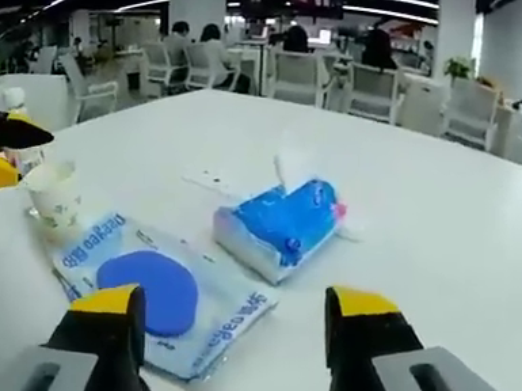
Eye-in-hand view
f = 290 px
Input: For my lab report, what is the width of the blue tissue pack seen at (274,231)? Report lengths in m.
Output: about 0.085 meters
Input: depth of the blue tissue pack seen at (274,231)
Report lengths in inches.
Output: about 10.7 inches
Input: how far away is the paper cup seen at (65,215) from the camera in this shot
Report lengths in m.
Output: about 0.299 meters
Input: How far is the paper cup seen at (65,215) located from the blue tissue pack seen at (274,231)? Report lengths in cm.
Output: about 23.9 centimeters
